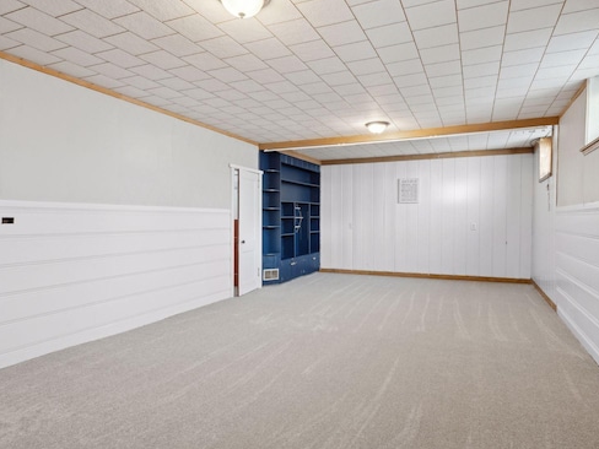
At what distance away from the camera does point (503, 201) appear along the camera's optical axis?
7151mm

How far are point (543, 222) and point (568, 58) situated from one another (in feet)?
11.1

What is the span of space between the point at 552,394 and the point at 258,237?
5.07 m

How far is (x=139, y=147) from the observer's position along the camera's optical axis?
4.51 meters

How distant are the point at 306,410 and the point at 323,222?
667 centimetres

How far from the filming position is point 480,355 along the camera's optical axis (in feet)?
10.8

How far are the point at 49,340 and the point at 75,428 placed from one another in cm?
166

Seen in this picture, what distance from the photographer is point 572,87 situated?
376cm

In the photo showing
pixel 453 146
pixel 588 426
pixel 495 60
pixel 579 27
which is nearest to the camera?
pixel 588 426

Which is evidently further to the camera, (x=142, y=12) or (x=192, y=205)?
(x=192, y=205)

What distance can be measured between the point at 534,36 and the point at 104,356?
4558mm

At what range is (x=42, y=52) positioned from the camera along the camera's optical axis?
10.7 ft

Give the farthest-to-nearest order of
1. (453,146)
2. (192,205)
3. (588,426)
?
(453,146)
(192,205)
(588,426)

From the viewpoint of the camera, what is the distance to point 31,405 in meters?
2.59

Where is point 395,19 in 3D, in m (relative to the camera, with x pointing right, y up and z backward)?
(0.69, 1.45, -2.54)

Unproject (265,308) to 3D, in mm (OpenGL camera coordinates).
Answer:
(-459, -1188, -5222)

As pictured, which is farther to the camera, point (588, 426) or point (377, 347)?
point (377, 347)

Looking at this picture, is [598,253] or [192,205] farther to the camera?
[192,205]

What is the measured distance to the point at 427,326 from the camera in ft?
13.9

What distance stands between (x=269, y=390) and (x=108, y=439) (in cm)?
102

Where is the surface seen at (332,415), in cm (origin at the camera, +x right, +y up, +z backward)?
(22, -122, -233)

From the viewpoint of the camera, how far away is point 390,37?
2.81 m

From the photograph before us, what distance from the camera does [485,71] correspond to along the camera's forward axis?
342cm
